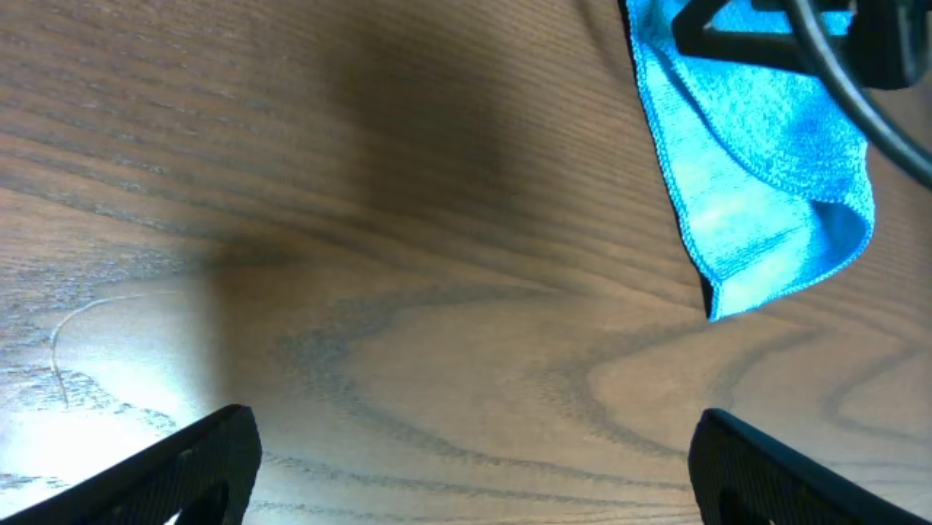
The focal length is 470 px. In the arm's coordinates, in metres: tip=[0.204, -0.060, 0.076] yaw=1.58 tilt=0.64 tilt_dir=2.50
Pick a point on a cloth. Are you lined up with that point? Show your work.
Cloth: pixel (762, 146)
Where the gripper would land, going straight down: (367, 362)
Offset right in the image ≈ 0.209 m
Offset up in the image ≈ 0.105 m
Image right, in the arm's axes = (cos(yaw), sin(yaw)) = (cos(1.58), sin(1.58)) = (-0.009, 1.000)
Image up, in the arm's axes = (-sin(yaw), cos(yaw)) = (-1.000, -0.009)
Move = offset right · image right + offset up · image up = 0.209 · (-0.009, 1.000) + 0.105 · (-1.000, -0.009) = (-0.107, 0.208) m
New position = tip + move = (0.204, -0.060) + (-0.107, 0.208) = (0.097, 0.148) m
Length of the move = √((-0.107)² + 0.208²) = 0.234 m
Lined up (within 0.02 m)? 0.234 ≥ 0.02, so no
